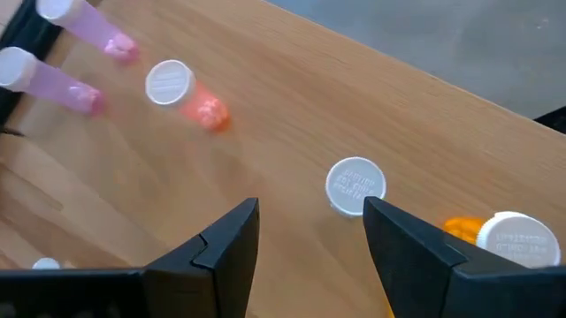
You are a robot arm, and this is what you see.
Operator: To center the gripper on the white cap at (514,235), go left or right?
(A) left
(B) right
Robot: (B)
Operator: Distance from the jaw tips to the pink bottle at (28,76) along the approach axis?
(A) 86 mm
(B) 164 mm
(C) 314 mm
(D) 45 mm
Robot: (A)
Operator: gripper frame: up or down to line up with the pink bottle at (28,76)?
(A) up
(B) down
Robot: (A)
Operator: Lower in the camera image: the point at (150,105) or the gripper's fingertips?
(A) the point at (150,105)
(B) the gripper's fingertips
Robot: (B)
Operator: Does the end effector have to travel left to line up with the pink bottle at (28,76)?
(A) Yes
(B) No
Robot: (A)
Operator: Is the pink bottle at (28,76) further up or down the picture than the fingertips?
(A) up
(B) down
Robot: (A)
